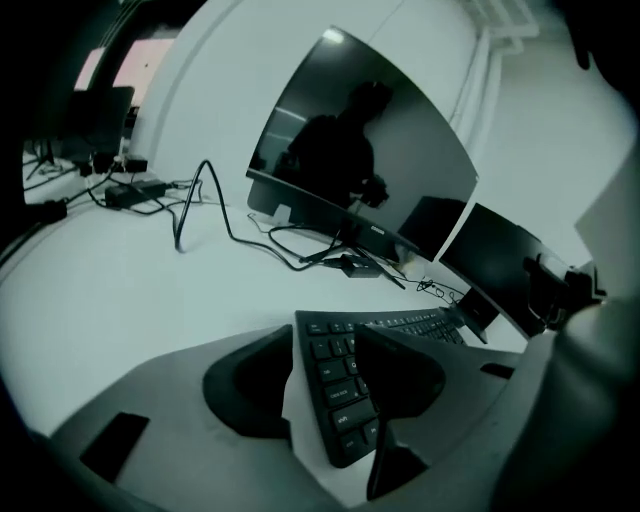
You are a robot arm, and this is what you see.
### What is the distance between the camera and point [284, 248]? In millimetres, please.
Approximately 282 millimetres.

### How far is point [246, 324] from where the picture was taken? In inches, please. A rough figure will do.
5 inches from the camera.

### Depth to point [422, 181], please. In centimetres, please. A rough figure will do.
Roughly 32 centimetres.

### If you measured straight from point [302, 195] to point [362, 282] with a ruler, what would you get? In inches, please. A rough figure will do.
Around 9 inches, point to point.

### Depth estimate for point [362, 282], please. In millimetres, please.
329 millimetres.

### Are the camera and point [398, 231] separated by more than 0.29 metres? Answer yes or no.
yes

